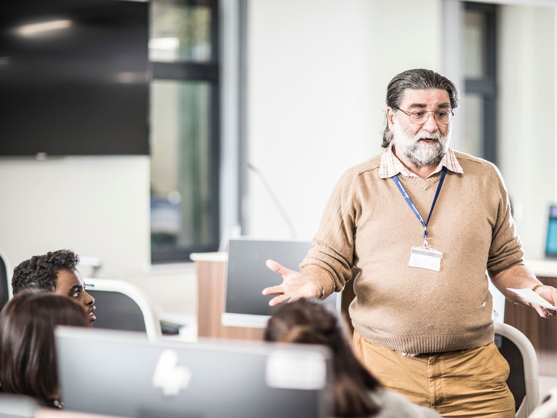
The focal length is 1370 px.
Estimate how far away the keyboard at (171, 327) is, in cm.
675.0
